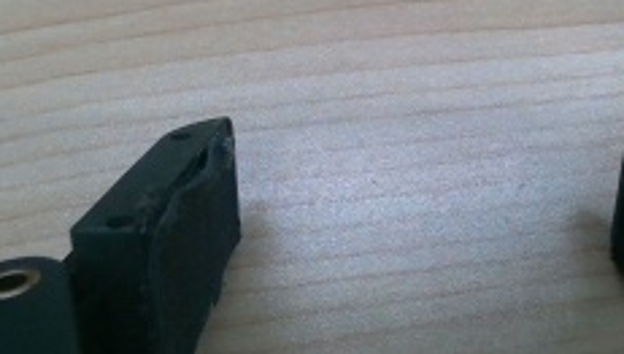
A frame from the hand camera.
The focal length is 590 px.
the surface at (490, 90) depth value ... 0.12 meters
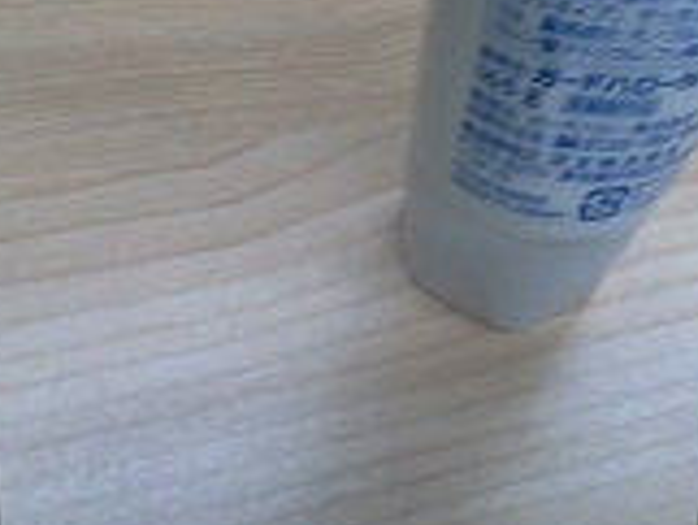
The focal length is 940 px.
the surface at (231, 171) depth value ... 0.17 meters
